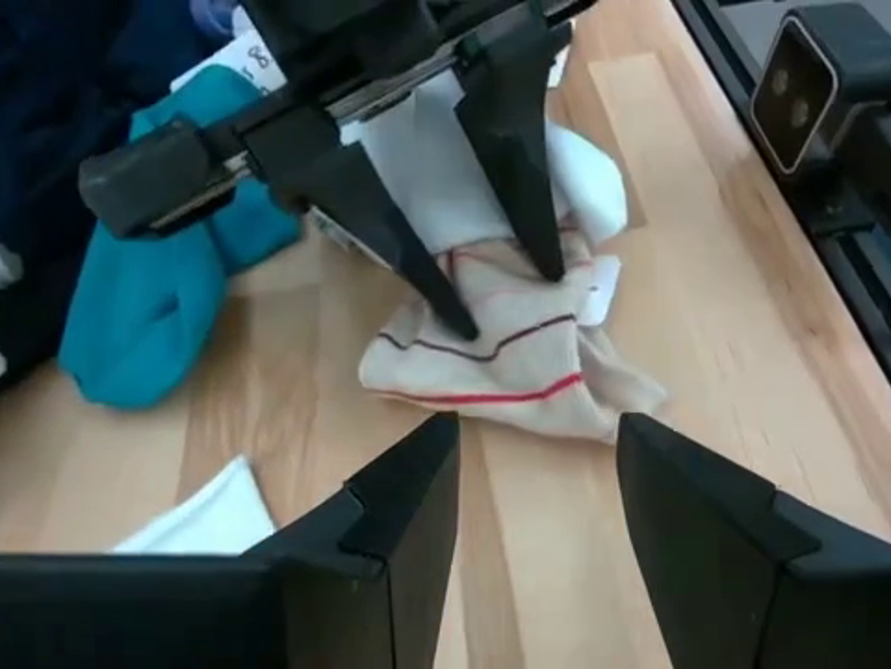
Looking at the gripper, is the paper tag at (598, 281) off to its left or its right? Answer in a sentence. Relative to my fingers, the paper tag at (598, 281) is on my right.
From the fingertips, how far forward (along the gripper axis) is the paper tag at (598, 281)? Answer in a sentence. Looking down the gripper's axis, the fingertips are behind the paper tag at (598, 281) by 10.6 centimeters.
